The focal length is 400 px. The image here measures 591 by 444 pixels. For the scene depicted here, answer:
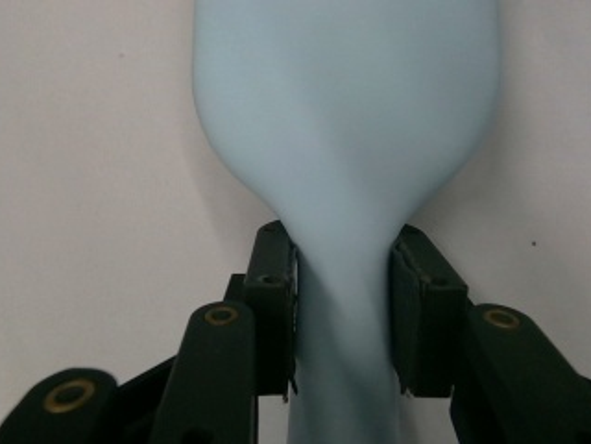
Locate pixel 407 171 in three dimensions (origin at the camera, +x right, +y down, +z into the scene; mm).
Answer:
(24, -11, 86)

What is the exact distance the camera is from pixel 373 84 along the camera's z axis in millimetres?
82

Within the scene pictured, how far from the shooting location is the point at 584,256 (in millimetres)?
115

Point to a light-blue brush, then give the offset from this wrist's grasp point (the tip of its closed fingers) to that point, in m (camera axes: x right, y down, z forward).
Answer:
(344,121), offset (0.001, -0.027, -0.030)

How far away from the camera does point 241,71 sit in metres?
0.08

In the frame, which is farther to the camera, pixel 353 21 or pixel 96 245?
pixel 96 245

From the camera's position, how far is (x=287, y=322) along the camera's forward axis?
0.07m

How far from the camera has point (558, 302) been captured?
0.371ft

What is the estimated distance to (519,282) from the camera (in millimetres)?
115

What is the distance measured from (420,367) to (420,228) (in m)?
0.05

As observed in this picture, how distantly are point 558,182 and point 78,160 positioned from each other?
15.1cm

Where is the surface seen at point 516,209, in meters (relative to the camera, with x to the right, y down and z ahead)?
(0.066, -0.004, 0.119)

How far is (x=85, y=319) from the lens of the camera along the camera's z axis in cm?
12.3

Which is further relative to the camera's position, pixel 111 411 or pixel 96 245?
pixel 96 245

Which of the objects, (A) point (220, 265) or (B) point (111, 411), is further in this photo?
(A) point (220, 265)

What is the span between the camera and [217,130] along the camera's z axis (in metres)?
0.08

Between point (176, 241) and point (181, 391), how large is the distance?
0.08 m

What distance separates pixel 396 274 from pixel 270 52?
0.05 metres
